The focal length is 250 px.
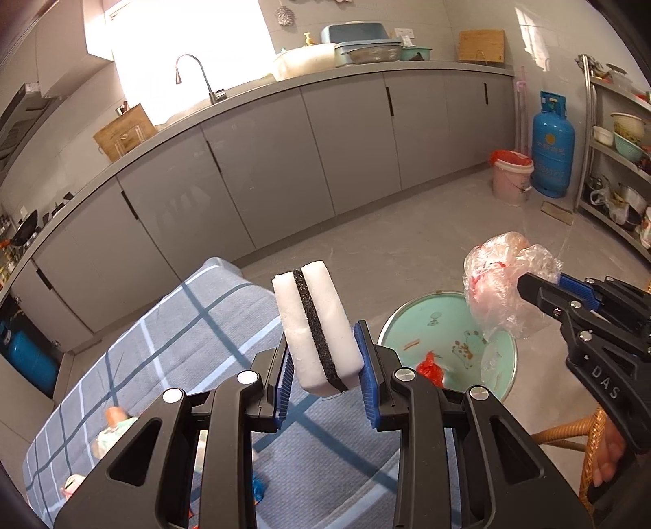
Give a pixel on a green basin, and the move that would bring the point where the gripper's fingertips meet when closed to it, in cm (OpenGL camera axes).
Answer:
(447, 349), offset (26.0, -13.6, -32.5)

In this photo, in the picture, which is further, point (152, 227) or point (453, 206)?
point (453, 206)

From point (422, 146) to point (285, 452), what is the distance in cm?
139.9

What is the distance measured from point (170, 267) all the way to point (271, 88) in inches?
36.25

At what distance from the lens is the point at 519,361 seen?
1.821 ft

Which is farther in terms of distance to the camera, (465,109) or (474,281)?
(465,109)

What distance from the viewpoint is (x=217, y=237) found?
1.078m

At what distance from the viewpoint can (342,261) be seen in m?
1.104

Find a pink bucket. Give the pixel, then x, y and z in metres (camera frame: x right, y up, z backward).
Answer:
[510, 173], at (0.974, 0.486, -0.966)

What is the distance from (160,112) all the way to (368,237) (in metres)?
1.392

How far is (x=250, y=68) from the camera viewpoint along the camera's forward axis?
1.089 metres

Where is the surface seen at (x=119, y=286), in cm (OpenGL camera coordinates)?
(-105.3, -9.8, -98.6)

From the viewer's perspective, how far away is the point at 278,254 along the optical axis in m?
1.251

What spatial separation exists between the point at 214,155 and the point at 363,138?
663mm

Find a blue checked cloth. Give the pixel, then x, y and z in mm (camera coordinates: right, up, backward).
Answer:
[183, 325], at (-206, -87, -326)

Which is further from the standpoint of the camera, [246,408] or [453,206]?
[453,206]

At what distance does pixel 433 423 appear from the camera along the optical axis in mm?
52

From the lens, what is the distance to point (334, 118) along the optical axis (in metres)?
0.946

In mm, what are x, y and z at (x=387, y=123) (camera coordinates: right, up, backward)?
(309, 687, -1030)

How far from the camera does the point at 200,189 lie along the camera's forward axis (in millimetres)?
927
